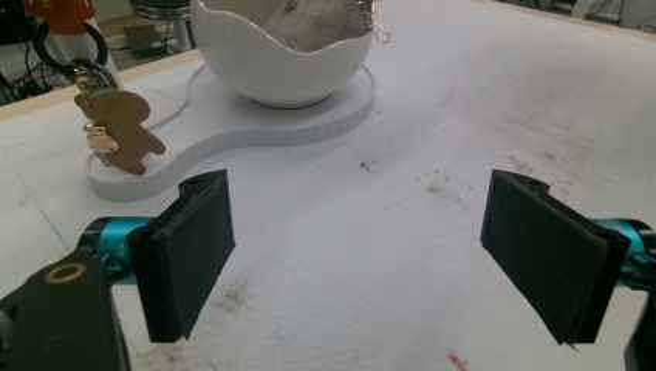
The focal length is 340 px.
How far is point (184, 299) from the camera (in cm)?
7.3
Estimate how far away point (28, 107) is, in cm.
29.6
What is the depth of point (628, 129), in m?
0.303
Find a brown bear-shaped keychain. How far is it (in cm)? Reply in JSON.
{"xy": [116, 108], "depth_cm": 17.8}
